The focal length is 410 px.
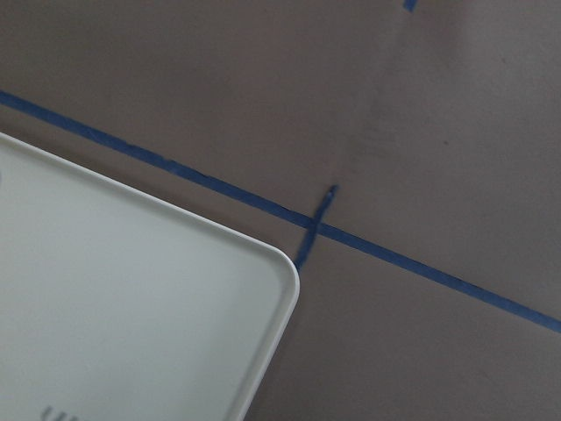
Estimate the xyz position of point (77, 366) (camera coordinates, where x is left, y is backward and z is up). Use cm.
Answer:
(15.9, -31.7, -12.0)

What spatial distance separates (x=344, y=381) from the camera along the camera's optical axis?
34.1 cm

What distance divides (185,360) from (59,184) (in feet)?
0.560

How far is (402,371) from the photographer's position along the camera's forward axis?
347 millimetres

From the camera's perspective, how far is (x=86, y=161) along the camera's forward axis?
32.4 cm

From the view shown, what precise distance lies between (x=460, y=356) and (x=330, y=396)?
0.118 metres

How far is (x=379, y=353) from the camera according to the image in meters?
0.345

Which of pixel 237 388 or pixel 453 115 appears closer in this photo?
pixel 237 388

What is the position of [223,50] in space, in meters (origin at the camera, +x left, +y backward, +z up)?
(0.048, -0.338, 0.135)

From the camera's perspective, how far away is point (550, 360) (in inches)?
14.18

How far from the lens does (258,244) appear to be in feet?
1.070

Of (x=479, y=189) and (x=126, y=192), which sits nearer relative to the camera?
(x=126, y=192)

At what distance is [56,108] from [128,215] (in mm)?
102

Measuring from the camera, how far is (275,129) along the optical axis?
1.118ft

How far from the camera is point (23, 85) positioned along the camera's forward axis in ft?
1.054

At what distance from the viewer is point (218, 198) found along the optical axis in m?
0.334

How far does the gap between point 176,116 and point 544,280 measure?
1.148ft

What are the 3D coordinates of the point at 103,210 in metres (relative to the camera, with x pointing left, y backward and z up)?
(0.140, -0.323, 0.002)

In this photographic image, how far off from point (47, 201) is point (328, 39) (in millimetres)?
264

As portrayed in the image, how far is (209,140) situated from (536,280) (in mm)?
311
